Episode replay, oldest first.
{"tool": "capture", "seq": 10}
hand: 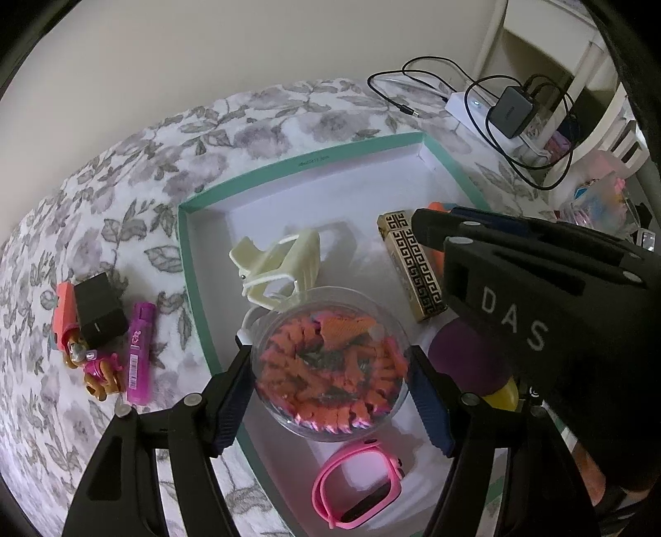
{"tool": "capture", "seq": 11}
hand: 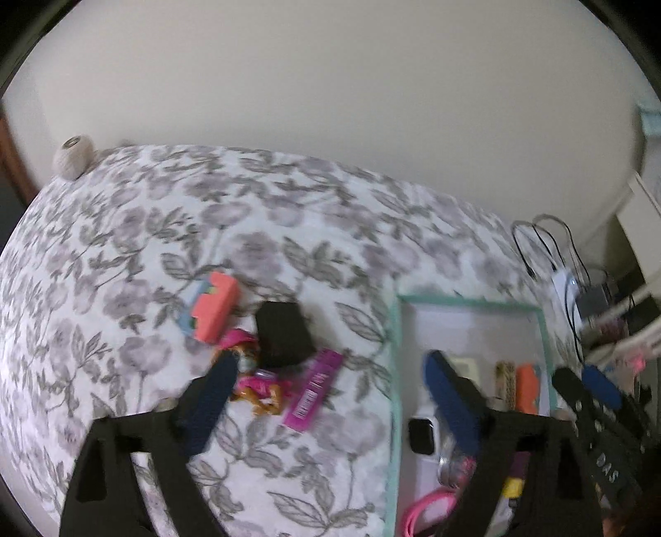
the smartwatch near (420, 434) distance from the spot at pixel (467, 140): 16.2 in
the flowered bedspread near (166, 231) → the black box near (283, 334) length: 8.5 in
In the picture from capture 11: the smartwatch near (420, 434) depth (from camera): 7.2 in
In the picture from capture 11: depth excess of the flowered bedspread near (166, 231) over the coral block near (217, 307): 2.2 in
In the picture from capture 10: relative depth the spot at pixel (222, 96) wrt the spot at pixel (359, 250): 3.6 in
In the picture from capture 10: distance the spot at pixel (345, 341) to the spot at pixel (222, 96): 15.4 in
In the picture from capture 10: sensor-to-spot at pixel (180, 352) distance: 6.2 in
